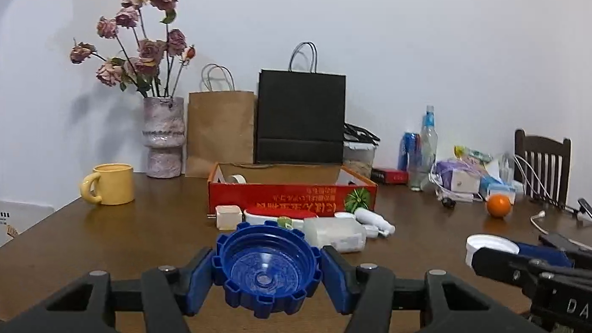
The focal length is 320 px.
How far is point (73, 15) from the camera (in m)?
0.890
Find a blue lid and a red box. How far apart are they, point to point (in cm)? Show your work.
Blue lid: pixel (266, 269), depth ≈ 14.5 cm
Red box: pixel (292, 195), depth ≈ 59.1 cm
Gap across the image ≈ 4.5 cm
Depth gap = 59.1 - 14.5 = 44.6 cm
Distance = √(gap across the image² + depth gap²) = √(4.5² + 44.6²) = 44.8 cm
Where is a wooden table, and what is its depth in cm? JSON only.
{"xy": [135, 227], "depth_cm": 52.2}
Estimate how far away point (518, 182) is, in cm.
91.7
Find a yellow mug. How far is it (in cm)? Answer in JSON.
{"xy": [109, 184], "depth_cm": 61.8}
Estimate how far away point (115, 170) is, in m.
0.688
